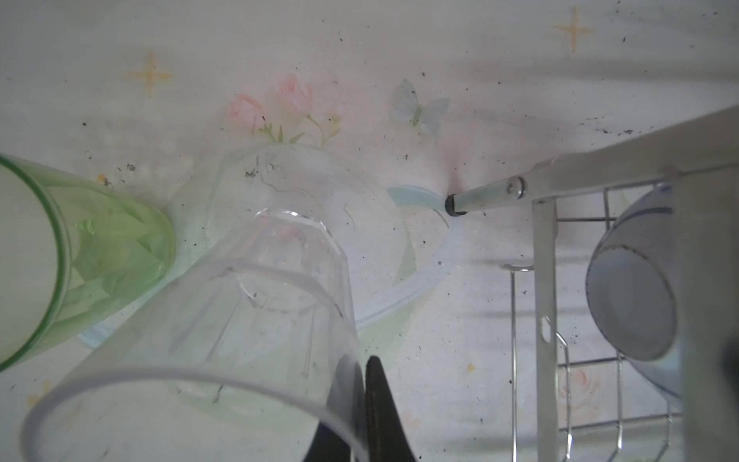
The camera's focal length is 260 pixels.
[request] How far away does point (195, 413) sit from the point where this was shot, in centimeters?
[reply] 19.0cm
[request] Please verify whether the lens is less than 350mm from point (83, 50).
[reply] yes
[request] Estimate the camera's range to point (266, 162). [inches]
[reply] 7.4in
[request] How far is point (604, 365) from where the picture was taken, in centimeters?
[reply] 22.5cm
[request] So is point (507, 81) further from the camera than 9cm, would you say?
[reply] yes
